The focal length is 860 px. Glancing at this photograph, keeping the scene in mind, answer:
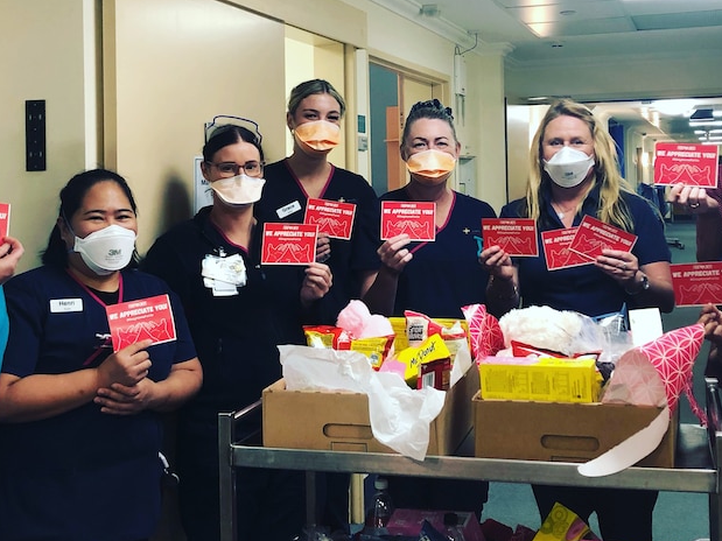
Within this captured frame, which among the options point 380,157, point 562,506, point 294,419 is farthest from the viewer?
point 380,157

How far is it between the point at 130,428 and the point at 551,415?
98cm

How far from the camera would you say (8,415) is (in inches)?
72.3

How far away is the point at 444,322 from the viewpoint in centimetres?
196

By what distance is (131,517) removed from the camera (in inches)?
77.1

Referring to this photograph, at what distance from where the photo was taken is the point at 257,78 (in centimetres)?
314

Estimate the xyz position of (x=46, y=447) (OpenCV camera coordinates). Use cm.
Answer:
(-68, 38, 190)

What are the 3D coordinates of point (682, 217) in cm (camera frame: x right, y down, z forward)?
(97, -16, 254)

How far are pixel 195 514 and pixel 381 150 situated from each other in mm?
3513

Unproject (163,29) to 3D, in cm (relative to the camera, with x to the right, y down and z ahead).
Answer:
(-60, -74, 266)

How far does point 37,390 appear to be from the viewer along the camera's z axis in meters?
1.83

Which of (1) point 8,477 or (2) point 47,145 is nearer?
(1) point 8,477

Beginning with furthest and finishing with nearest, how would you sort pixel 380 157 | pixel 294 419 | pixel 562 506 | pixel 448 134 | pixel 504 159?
pixel 504 159 → pixel 380 157 → pixel 448 134 → pixel 562 506 → pixel 294 419

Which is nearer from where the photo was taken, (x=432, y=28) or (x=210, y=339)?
(x=210, y=339)

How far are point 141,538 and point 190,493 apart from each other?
38 centimetres

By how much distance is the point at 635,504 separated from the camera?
208cm

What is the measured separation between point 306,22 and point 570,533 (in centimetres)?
238

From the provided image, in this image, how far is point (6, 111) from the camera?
2.48 metres

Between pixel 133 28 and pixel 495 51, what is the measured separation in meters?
4.83

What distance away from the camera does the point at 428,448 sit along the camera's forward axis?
1.57 m

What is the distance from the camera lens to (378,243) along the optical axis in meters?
2.53

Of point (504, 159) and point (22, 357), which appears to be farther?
point (504, 159)

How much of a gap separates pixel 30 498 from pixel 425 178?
1.25m
